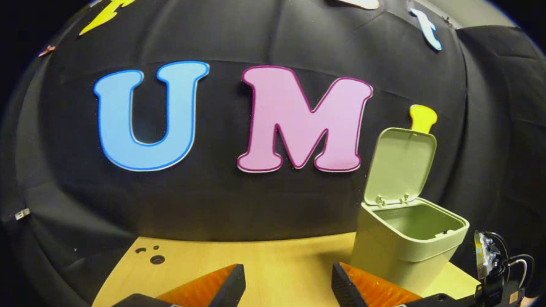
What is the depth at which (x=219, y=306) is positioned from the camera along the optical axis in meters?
0.074

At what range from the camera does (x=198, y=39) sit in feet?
1.331

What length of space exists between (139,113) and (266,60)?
1.128 ft

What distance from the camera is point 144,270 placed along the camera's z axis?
1.351ft

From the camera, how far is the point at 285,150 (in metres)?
0.523

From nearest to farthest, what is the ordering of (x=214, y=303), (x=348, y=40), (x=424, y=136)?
(x=214, y=303), (x=424, y=136), (x=348, y=40)

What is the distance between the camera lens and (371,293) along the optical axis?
0.076 m

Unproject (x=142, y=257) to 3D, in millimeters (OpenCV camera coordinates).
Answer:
(-452, 373, 469)

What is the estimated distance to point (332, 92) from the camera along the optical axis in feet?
1.673

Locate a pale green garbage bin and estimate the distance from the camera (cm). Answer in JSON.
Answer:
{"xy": [408, 241], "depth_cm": 21.9}

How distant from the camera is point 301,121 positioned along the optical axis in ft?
1.657

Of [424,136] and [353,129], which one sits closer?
[424,136]

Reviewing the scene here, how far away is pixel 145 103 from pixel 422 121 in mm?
886

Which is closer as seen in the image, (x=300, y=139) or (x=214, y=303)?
(x=214, y=303)

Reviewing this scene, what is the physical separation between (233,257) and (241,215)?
0.167 m

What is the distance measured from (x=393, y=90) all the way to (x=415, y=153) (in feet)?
0.945

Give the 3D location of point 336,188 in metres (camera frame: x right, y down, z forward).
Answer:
(0.198, 0.123, 0.585)

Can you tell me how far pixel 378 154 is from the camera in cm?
37.9
